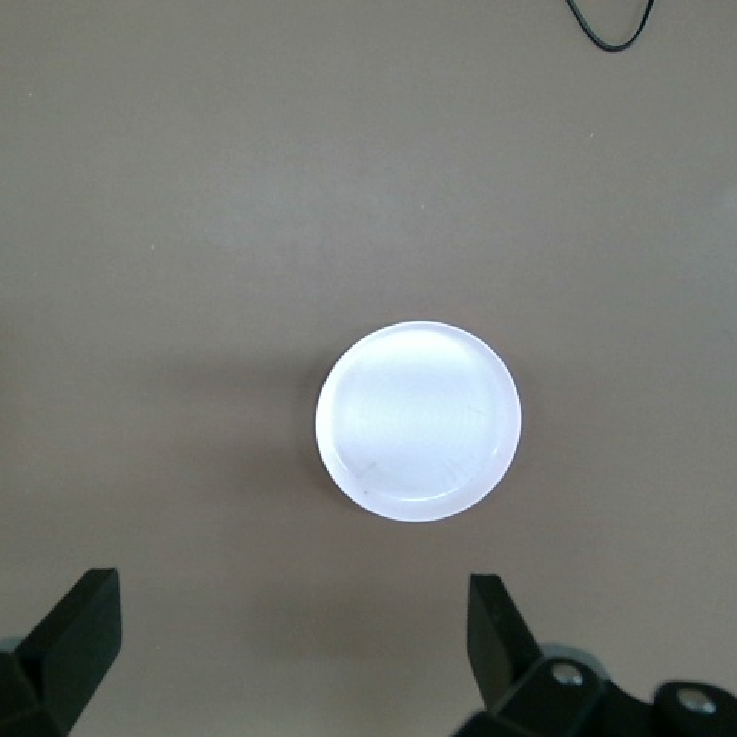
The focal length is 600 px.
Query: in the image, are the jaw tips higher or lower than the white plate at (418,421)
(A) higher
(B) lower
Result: B
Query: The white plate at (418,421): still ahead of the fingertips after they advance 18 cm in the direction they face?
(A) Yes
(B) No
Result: A
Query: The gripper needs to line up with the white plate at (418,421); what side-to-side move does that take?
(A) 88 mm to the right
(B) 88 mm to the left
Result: A
